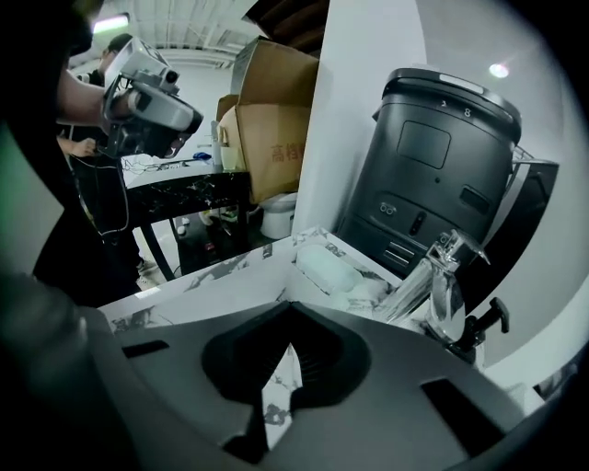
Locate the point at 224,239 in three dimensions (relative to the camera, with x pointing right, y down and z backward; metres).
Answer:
(-0.494, 0.045, -0.917)

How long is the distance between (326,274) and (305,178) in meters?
0.49

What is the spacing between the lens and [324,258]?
0.30 metres

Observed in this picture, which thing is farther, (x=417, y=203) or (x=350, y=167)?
(x=350, y=167)

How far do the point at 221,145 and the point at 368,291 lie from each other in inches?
34.88

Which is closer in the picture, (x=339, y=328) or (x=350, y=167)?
(x=339, y=328)

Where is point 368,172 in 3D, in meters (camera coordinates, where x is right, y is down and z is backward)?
(0.289, -0.238, -0.482)

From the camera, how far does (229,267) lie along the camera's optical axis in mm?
194

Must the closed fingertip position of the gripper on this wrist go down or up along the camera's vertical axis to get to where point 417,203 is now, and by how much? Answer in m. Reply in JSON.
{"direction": "up", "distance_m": 0.150}

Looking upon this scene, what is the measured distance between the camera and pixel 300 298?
26.1 cm

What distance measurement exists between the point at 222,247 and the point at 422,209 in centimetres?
103.3

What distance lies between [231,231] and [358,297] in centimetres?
99.1

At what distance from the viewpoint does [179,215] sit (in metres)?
0.46

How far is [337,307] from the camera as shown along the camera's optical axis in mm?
215

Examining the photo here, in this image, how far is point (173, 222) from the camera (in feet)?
3.84

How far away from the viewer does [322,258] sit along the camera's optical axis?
0.30 metres

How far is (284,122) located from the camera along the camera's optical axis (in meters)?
0.57

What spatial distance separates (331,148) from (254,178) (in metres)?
0.38

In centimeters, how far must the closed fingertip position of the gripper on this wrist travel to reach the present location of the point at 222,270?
12.5

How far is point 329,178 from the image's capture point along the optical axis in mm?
649

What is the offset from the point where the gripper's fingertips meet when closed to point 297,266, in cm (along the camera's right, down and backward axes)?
(1.3, 1.3, -16.5)

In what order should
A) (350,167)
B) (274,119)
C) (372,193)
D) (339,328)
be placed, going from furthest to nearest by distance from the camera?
(350,167) → (274,119) → (372,193) → (339,328)

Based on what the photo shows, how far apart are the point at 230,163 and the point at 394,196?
69.5 centimetres

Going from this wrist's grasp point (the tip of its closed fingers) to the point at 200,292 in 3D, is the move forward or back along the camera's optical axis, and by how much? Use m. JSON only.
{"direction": "forward", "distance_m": 0.051}

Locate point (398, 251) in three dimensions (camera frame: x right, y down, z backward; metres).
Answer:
(0.387, 0.069, -0.450)

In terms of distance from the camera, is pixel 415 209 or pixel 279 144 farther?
pixel 279 144

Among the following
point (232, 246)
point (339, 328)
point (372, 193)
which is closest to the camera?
point (339, 328)
